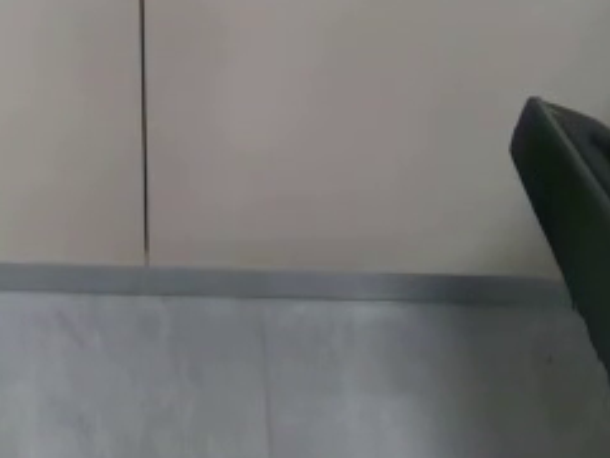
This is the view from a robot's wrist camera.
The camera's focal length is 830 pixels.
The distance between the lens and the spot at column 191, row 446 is 84.9 centimeters.
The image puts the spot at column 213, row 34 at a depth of 63.8 centimeters.
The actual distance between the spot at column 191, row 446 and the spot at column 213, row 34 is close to 43.2 centimeters.
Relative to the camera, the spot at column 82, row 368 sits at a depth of 89.2 centimeters.
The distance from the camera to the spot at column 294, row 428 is 87.9 centimeters.
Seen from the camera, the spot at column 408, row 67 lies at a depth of 68.3 centimeters.
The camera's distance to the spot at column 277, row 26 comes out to 64.1 centimeters.
